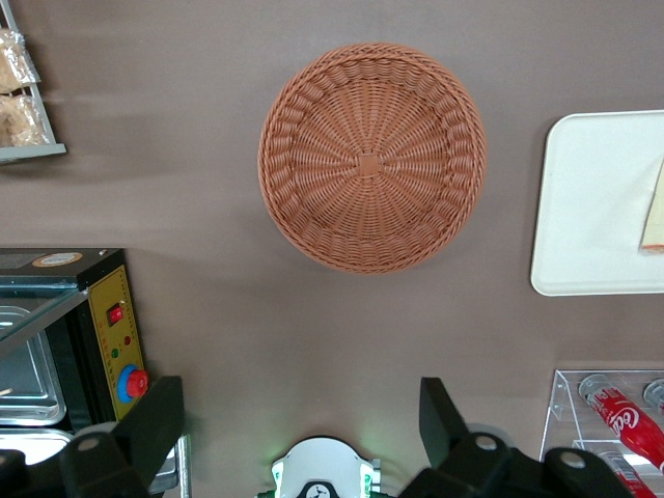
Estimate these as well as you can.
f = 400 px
Find the basket. Give the pixel, then the depth in centimeters. Don't guess: give 'skip' if it isn't shown.
(371, 155), 55.2 centimetres
Let me know the depth of the point at (219, 45).
Approx. 52.8 centimetres.
The point at (416, 220) — depth?
Approx. 57.6 centimetres.
How far are the tray at (590, 208) and the point at (317, 312) from each other? Don't guess: give 'skip' if it isn't shown.
Approx. 43.4 centimetres.
